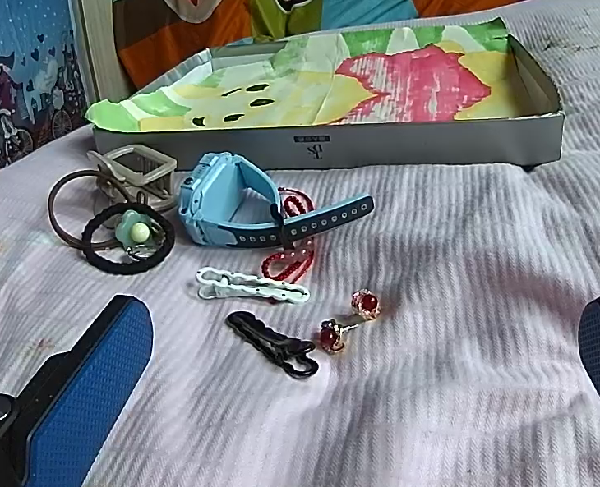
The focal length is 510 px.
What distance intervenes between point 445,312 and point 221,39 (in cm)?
131.3

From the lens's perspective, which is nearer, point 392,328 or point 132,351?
point 132,351

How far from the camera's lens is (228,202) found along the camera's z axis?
0.987ft

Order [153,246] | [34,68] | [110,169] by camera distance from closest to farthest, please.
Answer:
1. [153,246]
2. [110,169]
3. [34,68]

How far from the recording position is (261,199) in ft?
1.021

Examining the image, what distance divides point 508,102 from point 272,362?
302 mm

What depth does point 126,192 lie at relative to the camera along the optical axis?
30.1 centimetres

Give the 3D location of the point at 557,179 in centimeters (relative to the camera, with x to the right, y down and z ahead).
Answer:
(14.3, -3.2, 25.3)

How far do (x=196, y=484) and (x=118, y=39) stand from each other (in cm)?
156.1

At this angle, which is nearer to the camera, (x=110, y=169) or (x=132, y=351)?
(x=132, y=351)

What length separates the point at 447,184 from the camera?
0.911ft

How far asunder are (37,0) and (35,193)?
0.991 meters

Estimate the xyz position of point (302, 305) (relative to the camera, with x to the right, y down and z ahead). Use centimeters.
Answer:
(0.1, 3.0, 24.4)

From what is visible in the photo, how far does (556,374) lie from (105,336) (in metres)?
0.152

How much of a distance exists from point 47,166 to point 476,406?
34.6 cm

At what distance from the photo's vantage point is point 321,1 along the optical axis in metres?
1.335

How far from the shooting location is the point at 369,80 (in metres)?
0.470

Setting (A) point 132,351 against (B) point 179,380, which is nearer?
(A) point 132,351

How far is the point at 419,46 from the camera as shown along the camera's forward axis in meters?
0.484

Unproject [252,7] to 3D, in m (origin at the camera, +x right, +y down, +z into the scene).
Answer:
(-0.148, -0.665, 1.329)

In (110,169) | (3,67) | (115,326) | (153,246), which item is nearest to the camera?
(115,326)

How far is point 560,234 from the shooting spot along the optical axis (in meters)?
0.213

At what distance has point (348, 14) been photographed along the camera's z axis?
1.282 meters
